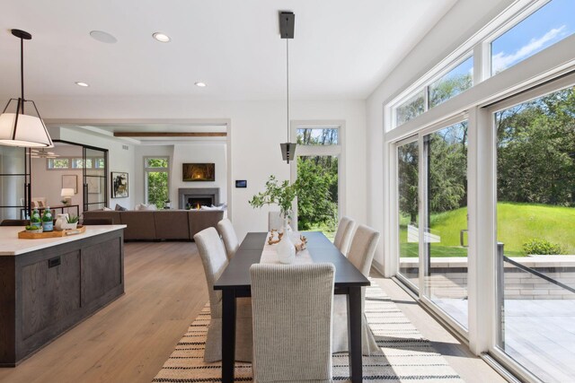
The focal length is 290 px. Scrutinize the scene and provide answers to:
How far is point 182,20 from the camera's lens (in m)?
2.58

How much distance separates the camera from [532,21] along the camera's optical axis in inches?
69.7

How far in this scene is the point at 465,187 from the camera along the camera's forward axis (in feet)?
8.00

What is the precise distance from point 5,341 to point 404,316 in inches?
128

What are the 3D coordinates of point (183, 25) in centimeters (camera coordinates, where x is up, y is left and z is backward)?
(155, 97, -267)

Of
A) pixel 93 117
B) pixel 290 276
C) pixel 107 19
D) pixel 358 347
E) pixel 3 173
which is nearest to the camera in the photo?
pixel 290 276

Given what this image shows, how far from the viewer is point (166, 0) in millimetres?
2303

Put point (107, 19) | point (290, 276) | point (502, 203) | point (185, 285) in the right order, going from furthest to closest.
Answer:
point (185, 285)
point (107, 19)
point (502, 203)
point (290, 276)

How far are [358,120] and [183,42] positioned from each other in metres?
3.05

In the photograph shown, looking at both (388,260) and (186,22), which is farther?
(388,260)

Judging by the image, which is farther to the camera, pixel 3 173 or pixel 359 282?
pixel 3 173

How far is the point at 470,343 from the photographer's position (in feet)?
7.34

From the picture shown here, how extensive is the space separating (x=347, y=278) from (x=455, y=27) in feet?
7.37

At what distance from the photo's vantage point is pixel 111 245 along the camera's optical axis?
3.21 metres

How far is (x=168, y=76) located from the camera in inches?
155

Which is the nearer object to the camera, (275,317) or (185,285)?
(275,317)

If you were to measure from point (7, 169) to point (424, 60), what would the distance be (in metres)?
8.43

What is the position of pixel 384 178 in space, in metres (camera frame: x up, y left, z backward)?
(0.18, -1.38, -4.07)

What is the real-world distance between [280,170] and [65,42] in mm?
3196

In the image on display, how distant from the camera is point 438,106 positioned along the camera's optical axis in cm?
265

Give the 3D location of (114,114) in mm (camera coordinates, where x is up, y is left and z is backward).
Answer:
(1309, 2929, -4855)

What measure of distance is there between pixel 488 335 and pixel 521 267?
62 cm

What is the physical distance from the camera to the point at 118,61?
3.43 m
